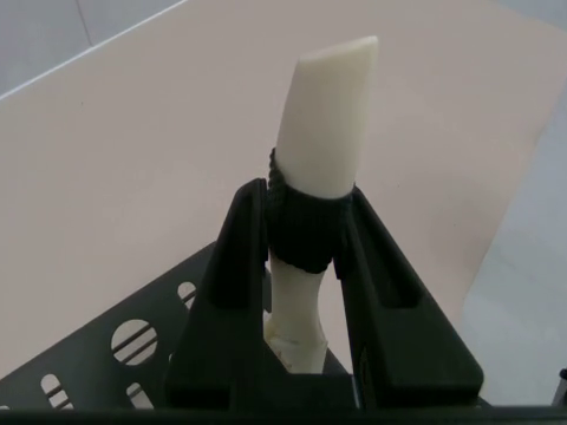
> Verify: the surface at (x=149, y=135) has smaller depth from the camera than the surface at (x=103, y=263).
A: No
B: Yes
A
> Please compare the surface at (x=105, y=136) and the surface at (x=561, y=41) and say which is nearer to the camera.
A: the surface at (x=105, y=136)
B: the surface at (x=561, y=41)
A
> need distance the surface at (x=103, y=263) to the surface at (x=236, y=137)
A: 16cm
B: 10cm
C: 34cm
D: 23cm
D
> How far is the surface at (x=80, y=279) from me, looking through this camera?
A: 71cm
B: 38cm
B
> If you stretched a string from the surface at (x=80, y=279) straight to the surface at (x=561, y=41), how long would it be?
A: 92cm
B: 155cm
A
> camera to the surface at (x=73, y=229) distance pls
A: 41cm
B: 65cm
A
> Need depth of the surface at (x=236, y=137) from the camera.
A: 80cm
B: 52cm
B
